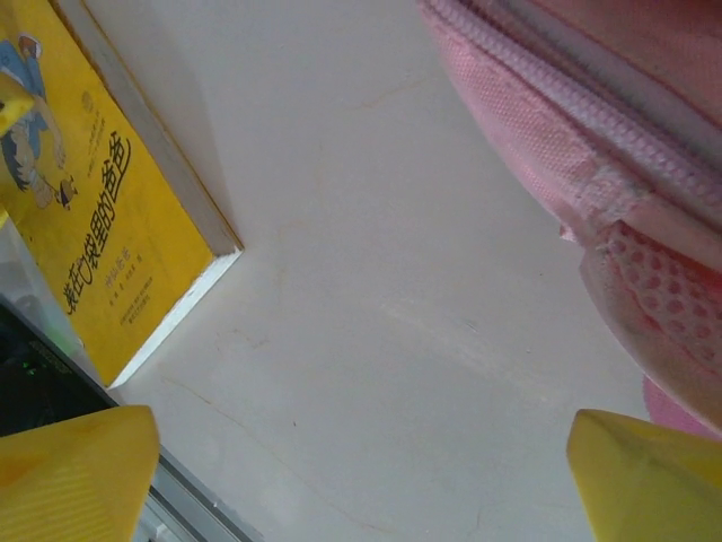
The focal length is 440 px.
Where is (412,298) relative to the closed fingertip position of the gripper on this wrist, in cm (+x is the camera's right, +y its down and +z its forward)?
(1.9, -2.3, 6.9)

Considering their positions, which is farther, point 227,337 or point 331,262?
point 227,337

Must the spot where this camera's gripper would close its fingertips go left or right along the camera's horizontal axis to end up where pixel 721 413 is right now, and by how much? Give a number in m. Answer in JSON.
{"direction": "right", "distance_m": 0.076}

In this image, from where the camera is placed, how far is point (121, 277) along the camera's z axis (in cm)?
22.7

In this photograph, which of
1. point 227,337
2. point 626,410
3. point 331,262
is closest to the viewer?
point 626,410

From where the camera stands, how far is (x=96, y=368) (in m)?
0.262

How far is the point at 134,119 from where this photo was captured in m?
0.200

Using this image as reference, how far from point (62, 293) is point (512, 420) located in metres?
0.261

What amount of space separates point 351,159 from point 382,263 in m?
0.040

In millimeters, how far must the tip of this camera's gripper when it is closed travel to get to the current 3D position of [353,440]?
103

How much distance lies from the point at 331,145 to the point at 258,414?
13.3 centimetres

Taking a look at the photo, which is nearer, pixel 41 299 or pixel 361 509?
pixel 361 509

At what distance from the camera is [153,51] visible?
0.205 metres

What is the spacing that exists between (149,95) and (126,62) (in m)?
0.023

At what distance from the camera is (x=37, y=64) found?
22.4 centimetres

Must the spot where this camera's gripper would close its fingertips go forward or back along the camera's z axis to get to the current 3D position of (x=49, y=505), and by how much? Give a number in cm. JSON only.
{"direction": "back", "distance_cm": 3.0}

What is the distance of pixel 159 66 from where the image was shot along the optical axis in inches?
8.07

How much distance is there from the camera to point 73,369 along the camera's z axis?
0.988 ft

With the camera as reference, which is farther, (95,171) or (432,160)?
(95,171)

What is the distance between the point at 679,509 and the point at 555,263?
0.082 metres

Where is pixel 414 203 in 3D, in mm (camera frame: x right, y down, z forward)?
(20, -23, 155)

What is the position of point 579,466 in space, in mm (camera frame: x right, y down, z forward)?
(47, 41, 92)

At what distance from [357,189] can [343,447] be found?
11.1 centimetres

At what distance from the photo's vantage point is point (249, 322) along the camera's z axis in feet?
0.678

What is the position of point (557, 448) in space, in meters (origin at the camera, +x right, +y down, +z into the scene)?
(0.067, 0.060, 0.146)

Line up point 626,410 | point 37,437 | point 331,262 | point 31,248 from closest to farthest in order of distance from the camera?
1. point 37,437
2. point 626,410
3. point 331,262
4. point 31,248

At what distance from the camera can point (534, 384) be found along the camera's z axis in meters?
0.146
